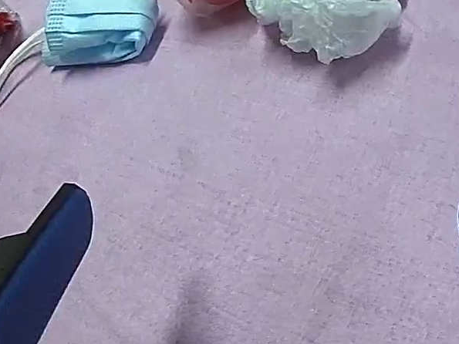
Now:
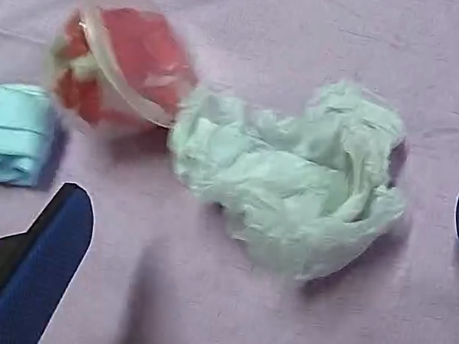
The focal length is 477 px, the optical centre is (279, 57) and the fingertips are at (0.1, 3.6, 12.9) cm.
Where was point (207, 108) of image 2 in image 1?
out of view
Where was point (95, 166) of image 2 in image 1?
[187, 39]
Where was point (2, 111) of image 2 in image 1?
[118, 2]
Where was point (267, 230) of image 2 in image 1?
[304, 3]
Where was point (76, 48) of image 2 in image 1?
out of view
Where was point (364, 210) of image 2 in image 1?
[370, 1]
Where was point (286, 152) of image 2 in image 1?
out of view
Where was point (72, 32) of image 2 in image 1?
out of view
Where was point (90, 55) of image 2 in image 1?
out of view
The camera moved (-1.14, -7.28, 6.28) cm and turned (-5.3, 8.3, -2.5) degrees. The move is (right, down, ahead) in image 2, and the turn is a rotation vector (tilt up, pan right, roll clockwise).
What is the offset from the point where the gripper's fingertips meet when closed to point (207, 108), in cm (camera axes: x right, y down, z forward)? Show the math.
In image 1: out of view, so can't triangulate
Estimated depth ≈ 13.1 cm
Right of the camera = (x - centre x) × depth / focal length = (207 - 279) × 13.1 / 477 = -2.0 cm
Down from the camera = (y - centre y) × depth / focal length = (108 - 57) × 13.1 / 477 = 1.4 cm
From the fingertips = (right, down, depth) - fingertips = (-2.0, 1.4, 13.1) - (0.1, 3.6, 12.9) = (-2.1, -2.2, 0.2) cm
Between the fingers? no
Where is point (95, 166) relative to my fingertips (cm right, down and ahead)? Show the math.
In image 1: (187, 39)
Lens distortion: noticeable, but triangulation still works here
Without the rotation = (187, 39) rotated by (5.3, -8.3, 2.5) degrees = (114, -13)
Parallax in y = -13 - 166 = -179 px
Pixels from centre = -13 - 57 = -70 px
Depth = (focal length × move down - pixels from centre × move ahead) / parallax = (477 × (-7.28) - (-70) × 6.28) / (-179) = (-3472.56 - (-439.6)) / (-179) = -3032.96 / (-179) = 16.9 cm
Right of the camera ≈ -7.0 cm
Down from the camera ≈ 4.2 cm
From the fingertips = (right, down, depth) - fingertips = (-7.0, 4.2, 16.9) - (0.1, 3.6, 12.9) = (-7.1, 0.6, 4.0) cm
Between the fingers? no
